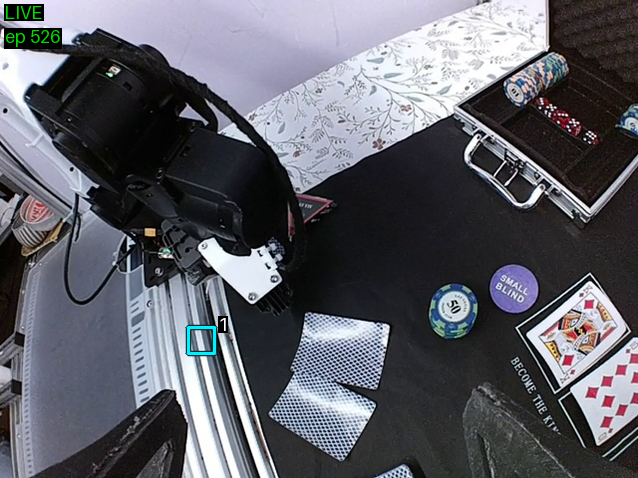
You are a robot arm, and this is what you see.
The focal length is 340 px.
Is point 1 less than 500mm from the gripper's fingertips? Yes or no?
Yes.
